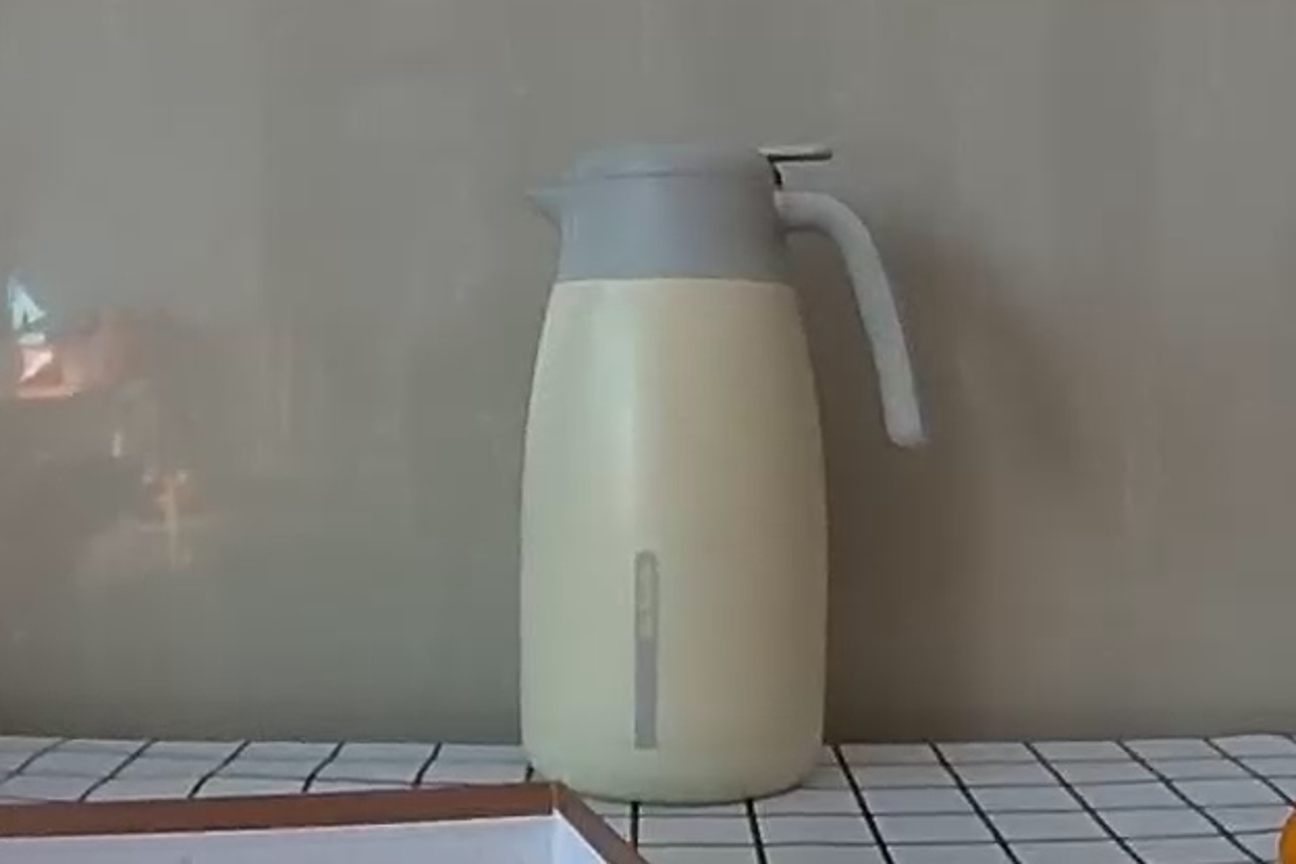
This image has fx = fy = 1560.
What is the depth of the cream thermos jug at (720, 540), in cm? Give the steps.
Real size ≈ 26.9 cm
Edge pixels: (715, 800), (729, 148)
Apparent size = √((729 - 715)² + (800 - 148)²) = 652 px
Depth = focal length × real size / apparent size = 1560 × 26.9 / 652 = 64.4 cm
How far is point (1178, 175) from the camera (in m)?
0.72
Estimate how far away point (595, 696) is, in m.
0.64
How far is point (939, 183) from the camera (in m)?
0.73
